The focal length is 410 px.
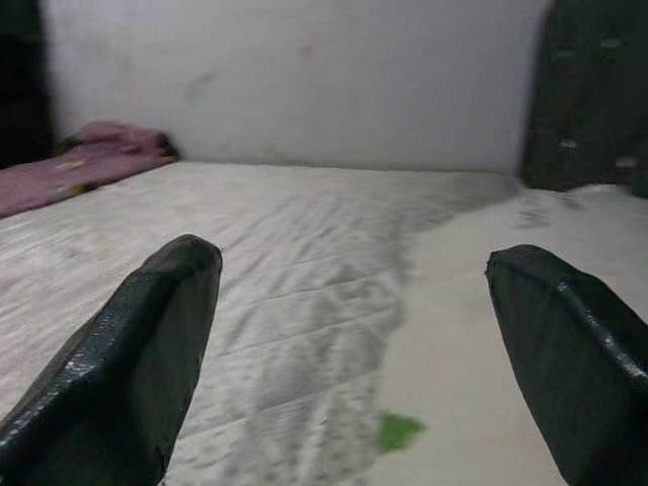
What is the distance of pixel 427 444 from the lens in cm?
23.7

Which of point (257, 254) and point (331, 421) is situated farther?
point (257, 254)

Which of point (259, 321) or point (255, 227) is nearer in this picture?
point (259, 321)

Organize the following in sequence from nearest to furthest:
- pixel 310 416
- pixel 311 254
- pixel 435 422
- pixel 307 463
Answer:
pixel 435 422, pixel 307 463, pixel 310 416, pixel 311 254

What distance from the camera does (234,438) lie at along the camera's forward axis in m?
0.372

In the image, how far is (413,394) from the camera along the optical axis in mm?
283

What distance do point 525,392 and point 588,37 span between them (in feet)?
3.221

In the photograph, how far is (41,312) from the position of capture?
0.579 metres

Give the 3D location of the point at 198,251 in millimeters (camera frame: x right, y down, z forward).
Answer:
(-27, 3, 90)

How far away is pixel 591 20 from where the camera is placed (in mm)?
817

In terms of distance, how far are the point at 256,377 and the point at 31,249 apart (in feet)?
2.046

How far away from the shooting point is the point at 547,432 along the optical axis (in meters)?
0.078

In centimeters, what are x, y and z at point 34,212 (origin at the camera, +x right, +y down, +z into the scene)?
(-72.9, -6.6, 104.2)

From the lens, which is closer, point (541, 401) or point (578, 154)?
point (541, 401)

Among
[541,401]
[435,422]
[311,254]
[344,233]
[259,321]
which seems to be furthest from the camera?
[344,233]

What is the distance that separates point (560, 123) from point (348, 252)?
23.03 inches

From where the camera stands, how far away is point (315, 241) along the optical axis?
815mm

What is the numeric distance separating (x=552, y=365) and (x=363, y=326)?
477mm

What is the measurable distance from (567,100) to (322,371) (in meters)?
0.818

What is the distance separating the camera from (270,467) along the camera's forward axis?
346 millimetres

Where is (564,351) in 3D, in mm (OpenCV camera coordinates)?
(42, 20, 71)

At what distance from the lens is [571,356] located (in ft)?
0.228

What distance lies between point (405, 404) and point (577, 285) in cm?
23.3
